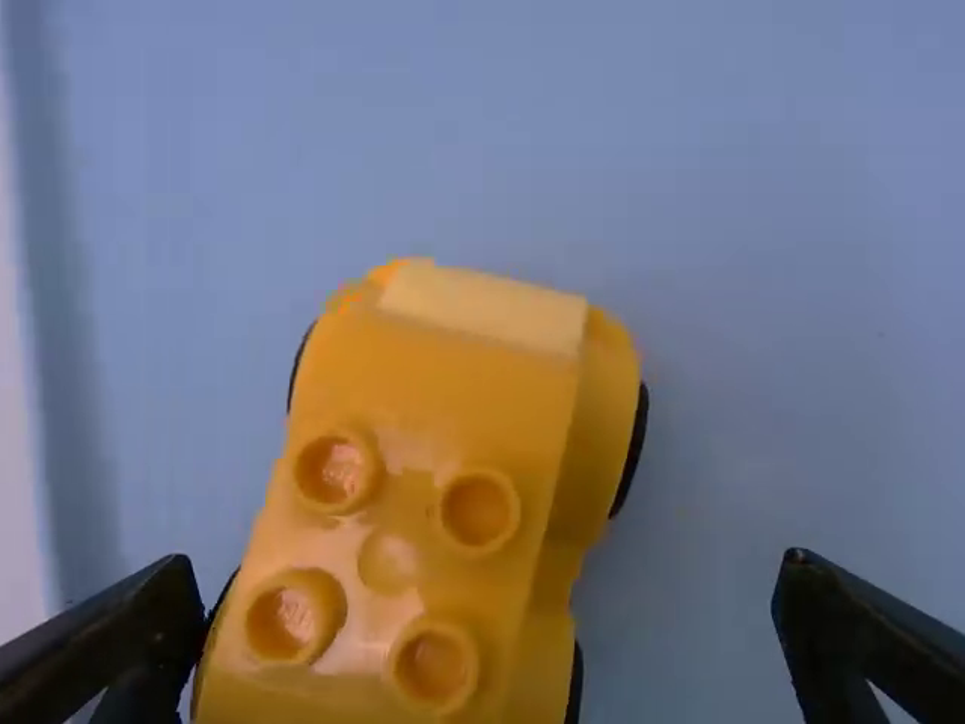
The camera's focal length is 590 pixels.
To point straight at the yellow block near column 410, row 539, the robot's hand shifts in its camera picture up.
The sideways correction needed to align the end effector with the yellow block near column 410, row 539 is 9 mm to the left.
